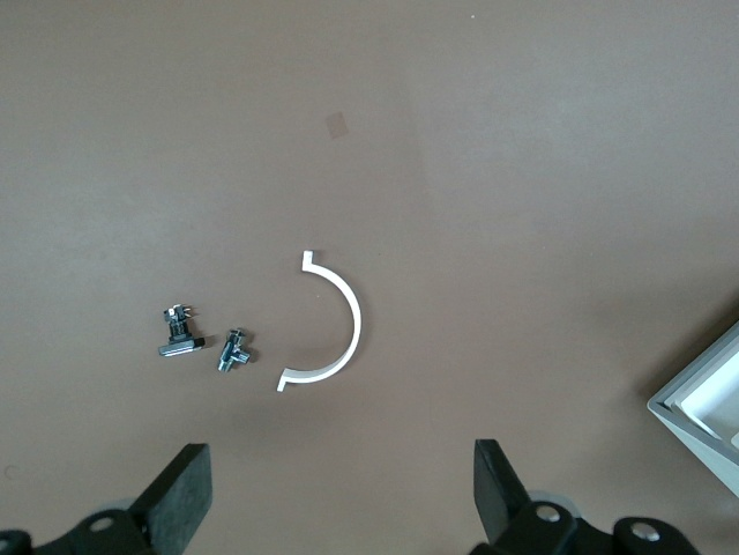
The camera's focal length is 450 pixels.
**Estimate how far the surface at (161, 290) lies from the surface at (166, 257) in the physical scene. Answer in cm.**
Around 4.7 cm.

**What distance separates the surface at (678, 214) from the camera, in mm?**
Around 576 mm.

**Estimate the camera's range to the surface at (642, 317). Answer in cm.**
Around 59.5 cm.

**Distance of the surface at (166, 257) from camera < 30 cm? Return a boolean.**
False

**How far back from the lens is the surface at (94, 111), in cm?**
Around 57.5 cm.

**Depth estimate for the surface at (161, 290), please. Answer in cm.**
Around 60.5 cm.

